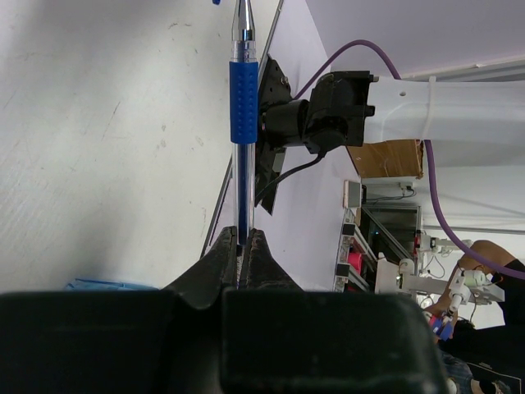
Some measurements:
what length is the blue grip at column 243, row 106

3 cm or so.

Depth reading at the blue pen?

Roughly 11 cm from the viewpoint.

